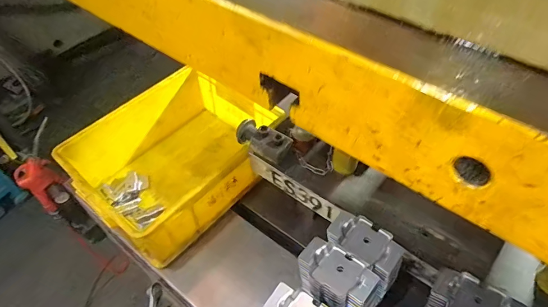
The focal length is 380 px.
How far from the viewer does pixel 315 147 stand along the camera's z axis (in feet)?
2.07

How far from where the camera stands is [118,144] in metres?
0.74

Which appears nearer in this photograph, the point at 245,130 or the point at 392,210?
the point at 392,210

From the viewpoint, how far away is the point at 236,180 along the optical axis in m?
0.69

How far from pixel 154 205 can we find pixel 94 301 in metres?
1.21

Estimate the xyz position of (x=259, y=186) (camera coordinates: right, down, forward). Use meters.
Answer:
(-0.031, 0.068, 0.778)

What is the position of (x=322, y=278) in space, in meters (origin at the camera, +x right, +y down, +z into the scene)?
(0.058, 0.149, 0.449)

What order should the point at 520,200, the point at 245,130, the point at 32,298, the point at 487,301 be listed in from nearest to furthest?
the point at 520,200 < the point at 487,301 < the point at 245,130 < the point at 32,298

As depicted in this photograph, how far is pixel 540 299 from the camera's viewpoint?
473mm

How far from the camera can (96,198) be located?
1.980ft

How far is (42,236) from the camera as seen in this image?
170.9cm

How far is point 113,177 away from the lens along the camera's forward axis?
769 mm

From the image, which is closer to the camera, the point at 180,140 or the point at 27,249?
the point at 180,140

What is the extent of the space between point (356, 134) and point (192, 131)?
24.30 inches

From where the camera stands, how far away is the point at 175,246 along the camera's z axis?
63.8 centimetres

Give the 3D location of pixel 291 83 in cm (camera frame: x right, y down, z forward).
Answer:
(1.3, -5.3, 28.6)

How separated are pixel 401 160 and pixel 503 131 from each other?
0.07 metres

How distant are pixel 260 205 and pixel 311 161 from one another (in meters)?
0.17

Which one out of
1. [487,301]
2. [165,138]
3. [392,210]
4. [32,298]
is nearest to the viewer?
[487,301]

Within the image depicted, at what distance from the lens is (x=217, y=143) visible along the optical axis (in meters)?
0.82

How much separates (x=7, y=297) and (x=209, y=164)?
1.42 m

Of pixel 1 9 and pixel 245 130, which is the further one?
pixel 1 9

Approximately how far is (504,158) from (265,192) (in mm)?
593
